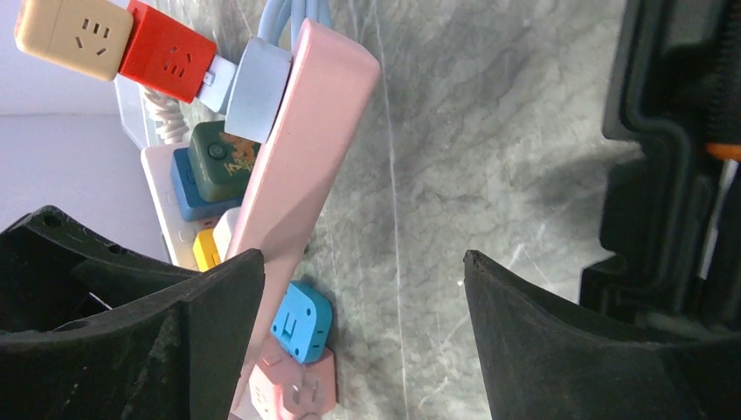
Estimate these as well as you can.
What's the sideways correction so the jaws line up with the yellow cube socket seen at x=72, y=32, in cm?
left: 21.3
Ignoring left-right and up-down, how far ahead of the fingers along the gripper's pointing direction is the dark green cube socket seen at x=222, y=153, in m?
0.153
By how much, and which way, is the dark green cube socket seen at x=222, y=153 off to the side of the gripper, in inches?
left: 4.8
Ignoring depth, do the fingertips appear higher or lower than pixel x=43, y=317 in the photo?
higher
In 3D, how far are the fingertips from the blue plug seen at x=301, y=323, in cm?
19.0
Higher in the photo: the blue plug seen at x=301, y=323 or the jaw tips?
the jaw tips
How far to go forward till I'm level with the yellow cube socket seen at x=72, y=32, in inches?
7.3
